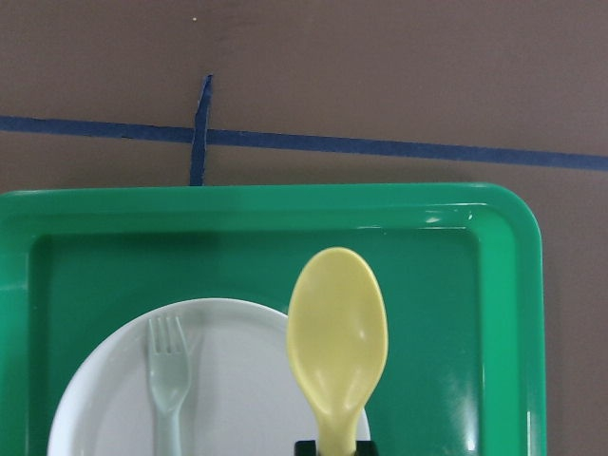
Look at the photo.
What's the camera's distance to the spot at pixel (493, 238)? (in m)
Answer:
0.274
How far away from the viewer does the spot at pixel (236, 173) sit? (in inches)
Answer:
11.2
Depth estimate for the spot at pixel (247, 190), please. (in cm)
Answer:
24.9
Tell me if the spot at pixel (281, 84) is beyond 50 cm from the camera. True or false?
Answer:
false
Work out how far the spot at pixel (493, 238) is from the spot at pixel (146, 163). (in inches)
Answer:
8.8
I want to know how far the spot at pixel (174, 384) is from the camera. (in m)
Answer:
0.266
